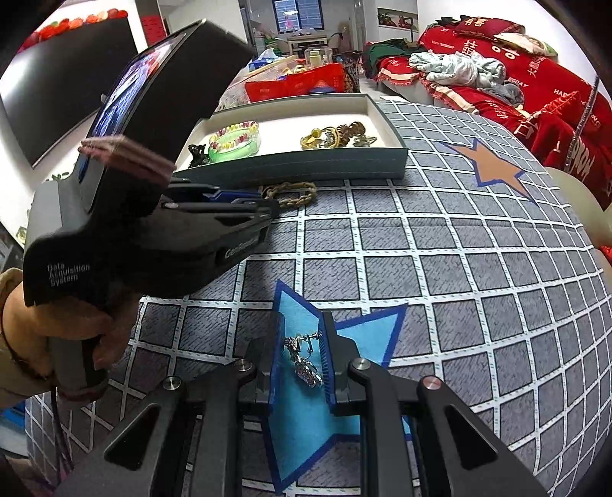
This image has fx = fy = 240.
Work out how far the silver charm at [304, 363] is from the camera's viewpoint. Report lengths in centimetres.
about 12.2 centimetres
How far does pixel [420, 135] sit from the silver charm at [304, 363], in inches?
about 13.1 inches
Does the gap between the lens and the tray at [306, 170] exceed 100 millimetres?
yep
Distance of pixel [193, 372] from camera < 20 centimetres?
yep
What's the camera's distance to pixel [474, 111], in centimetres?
about 71.3 centimetres
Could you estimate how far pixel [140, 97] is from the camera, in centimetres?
about 4.3 centimetres
